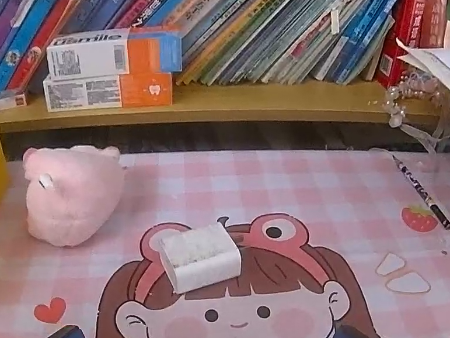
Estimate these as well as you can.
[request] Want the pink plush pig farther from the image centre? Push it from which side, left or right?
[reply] Right
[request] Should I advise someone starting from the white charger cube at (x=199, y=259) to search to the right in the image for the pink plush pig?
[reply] No
